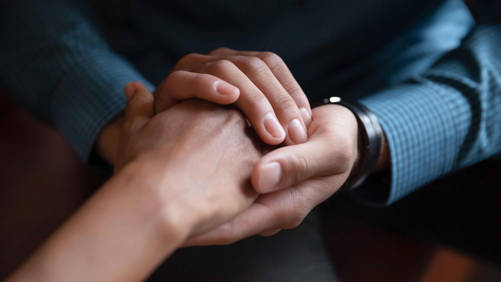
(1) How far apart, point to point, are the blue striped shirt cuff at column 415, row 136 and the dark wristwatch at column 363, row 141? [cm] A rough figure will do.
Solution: 5 cm
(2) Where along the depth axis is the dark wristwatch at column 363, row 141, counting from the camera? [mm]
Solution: 303 mm
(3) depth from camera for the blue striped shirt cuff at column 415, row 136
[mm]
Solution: 327 mm
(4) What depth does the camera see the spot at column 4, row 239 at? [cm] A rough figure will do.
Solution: 30 cm
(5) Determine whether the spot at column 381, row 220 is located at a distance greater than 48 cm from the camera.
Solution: No
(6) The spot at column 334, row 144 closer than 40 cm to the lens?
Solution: Yes
